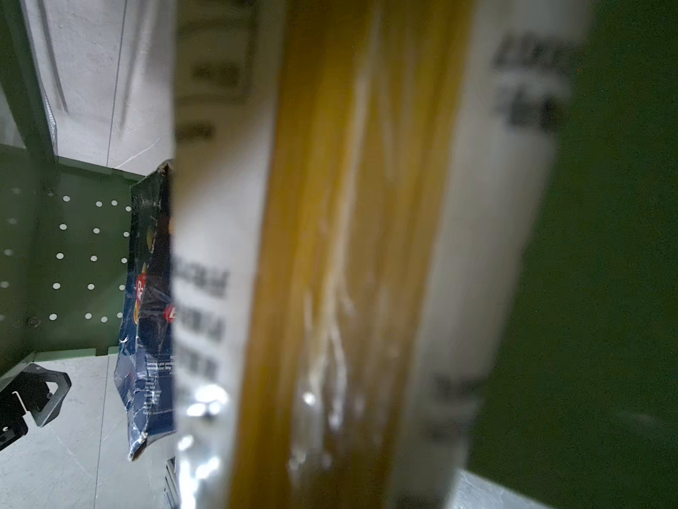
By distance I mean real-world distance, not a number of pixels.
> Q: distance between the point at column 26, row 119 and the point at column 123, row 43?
About 148 millimeters.
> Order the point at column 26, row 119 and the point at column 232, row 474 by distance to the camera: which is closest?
The point at column 232, row 474.
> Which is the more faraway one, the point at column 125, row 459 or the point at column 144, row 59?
The point at column 125, row 459.
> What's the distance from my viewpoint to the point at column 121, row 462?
About 696 millimeters.
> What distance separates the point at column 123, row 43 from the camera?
About 278 millimeters.
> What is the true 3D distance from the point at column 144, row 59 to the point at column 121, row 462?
About 924 millimeters.
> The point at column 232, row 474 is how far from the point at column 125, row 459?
About 980 millimeters.
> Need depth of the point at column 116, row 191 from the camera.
About 304 millimeters.
